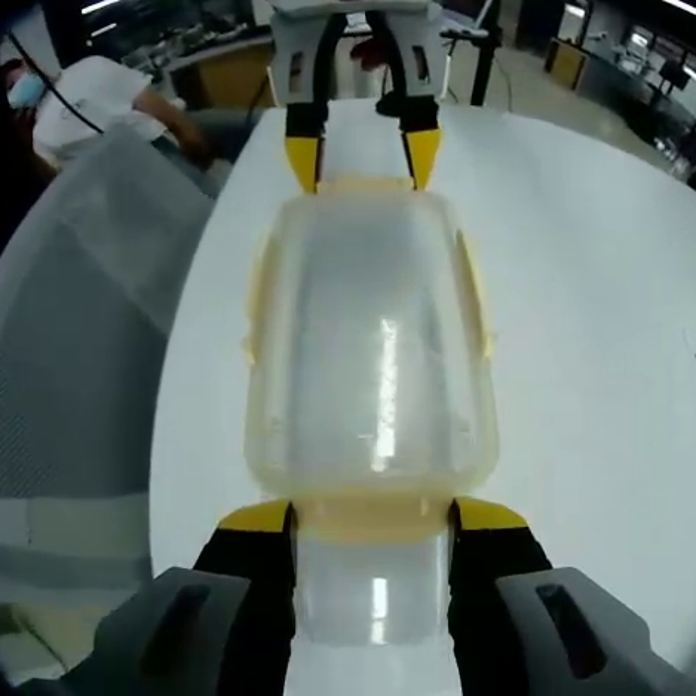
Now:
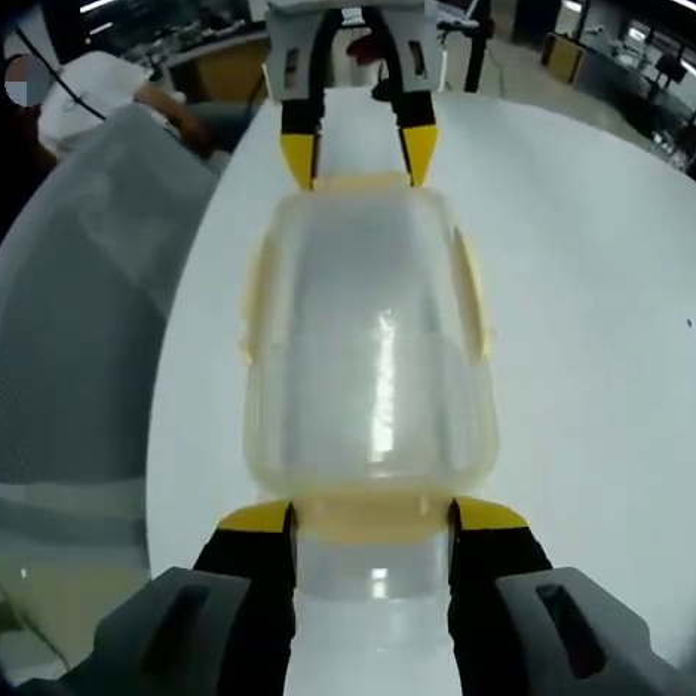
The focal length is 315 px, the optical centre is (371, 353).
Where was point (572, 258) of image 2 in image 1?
[574, 281]
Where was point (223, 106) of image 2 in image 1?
[224, 113]
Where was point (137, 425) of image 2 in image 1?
[139, 441]
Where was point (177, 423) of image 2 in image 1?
[179, 443]
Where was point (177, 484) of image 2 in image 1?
[180, 502]
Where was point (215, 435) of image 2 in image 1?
[217, 456]
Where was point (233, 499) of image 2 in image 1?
hidden
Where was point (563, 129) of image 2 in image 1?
[569, 140]
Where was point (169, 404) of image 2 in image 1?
[171, 423]
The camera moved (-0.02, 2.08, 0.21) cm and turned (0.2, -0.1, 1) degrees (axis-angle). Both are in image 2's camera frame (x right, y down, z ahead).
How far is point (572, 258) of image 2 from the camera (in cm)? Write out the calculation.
Match in image 1: (574, 281)
Lens distortion: too large to triangulate
Depth by eye ~ 26.8 cm
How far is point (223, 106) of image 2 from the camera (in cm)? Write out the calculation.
Match in image 1: (224, 113)
Lens distortion: too large to triangulate
Depth by eye ~ 74.7 cm
